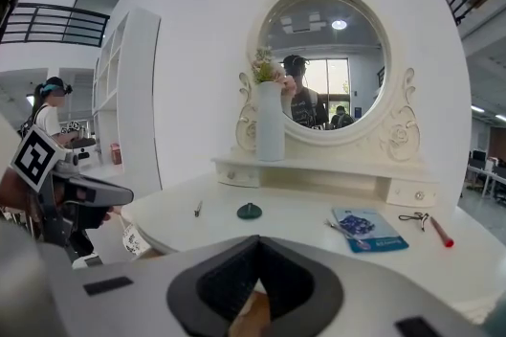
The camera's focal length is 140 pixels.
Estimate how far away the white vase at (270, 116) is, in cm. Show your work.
Physical span ~ 23.4 cm
Edge pixels: (270, 82), (270, 161)
Span in pixels = 161 - 82 = 79 px
Depth = focal length * physical span / span in pixels = 140 * 23.4 / 79 = 41.5 cm
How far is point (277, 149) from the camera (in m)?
0.431
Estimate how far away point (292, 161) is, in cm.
44.9
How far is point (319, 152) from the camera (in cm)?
46.7
